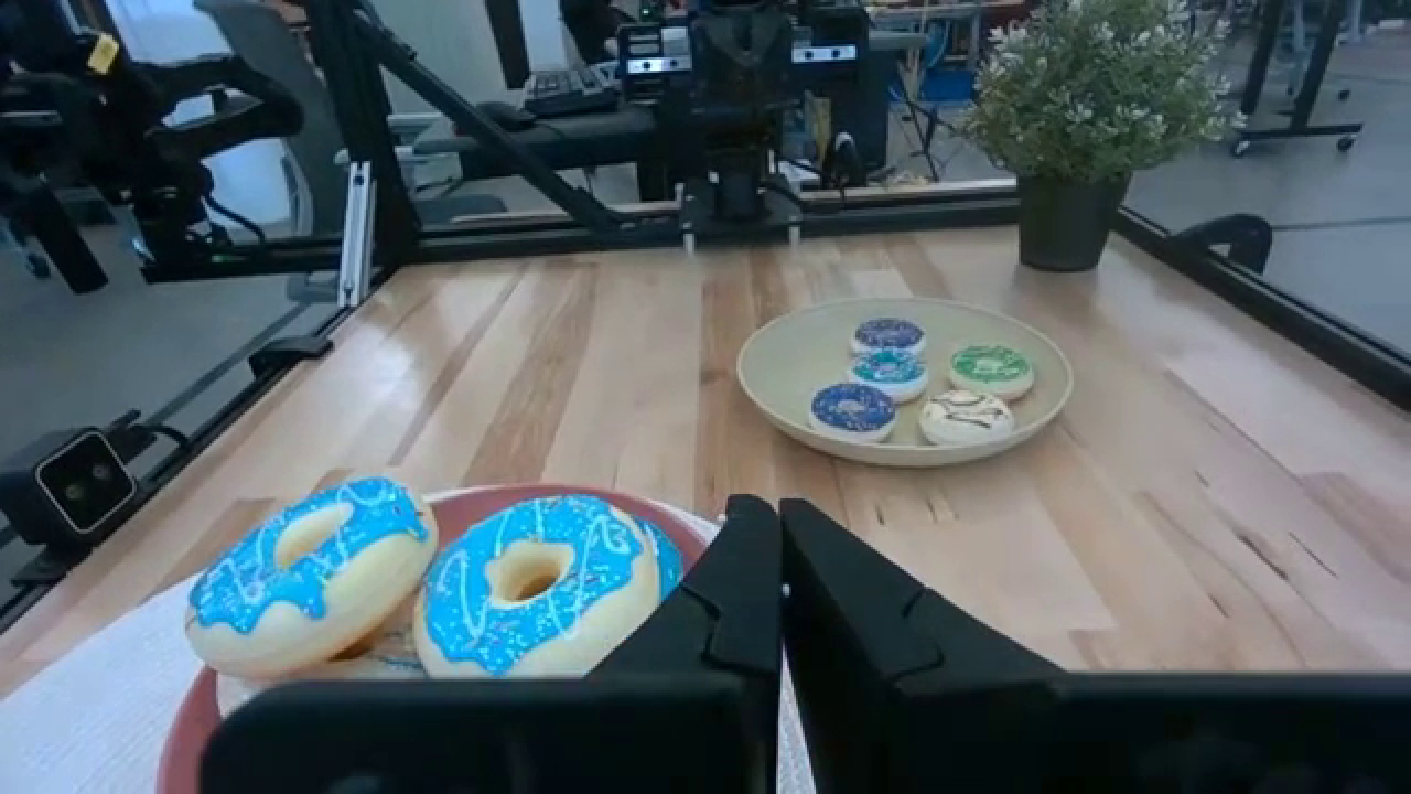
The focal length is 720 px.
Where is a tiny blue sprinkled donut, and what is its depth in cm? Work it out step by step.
Location: (854, 409)
Endpoints: (810, 412), (896, 412)
Size in pixels = 896 − 810 = 86 px
Actual size ≈ 4.8 cm
Distance from the camera = focal length × actual size ÷ size in pixels = 720 × 4.8 ÷ 86 = 40.2 cm
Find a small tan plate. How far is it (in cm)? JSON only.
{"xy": [796, 356], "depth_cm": 49.2}
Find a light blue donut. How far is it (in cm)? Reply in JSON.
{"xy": [243, 583], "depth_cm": 22.9}
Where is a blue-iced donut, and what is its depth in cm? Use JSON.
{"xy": [305, 585], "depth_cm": 22.3}
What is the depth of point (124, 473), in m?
0.398
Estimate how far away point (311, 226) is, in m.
0.822
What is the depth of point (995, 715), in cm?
4.2
